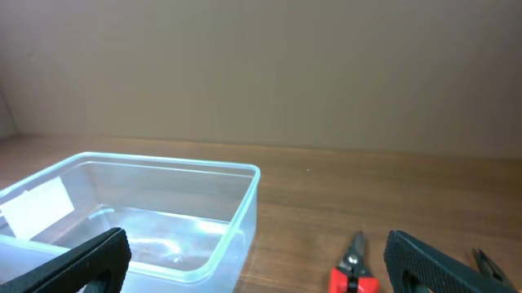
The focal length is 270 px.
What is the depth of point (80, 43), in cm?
68.6
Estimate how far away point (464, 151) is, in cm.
53.5
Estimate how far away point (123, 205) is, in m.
0.441
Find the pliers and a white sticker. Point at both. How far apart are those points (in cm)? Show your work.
Pliers: at (352, 280), depth ≈ 28.4 cm
White sticker: at (35, 210), depth ≈ 36.0 cm
Offset across the image ≈ 41.3 cm
Depth offset = 36.0 − 28.4 = 7.6 cm
Distance = √(offset across the image² + depth offset²) = √(41.3² + 7.6²) = 42.0 cm
